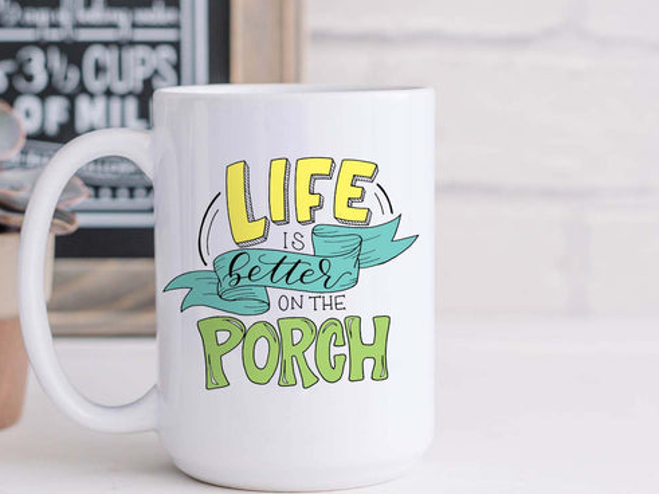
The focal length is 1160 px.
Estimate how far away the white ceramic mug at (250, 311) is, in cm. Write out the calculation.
Edge pixels: (18, 288), (434, 288)
Actual size ~ 17.5 cm
Size in the image = 434 - 18 = 416 px
Depth = focal length * actual size / size in the image = 1160 * 17.5 / 416 = 48.8 cm
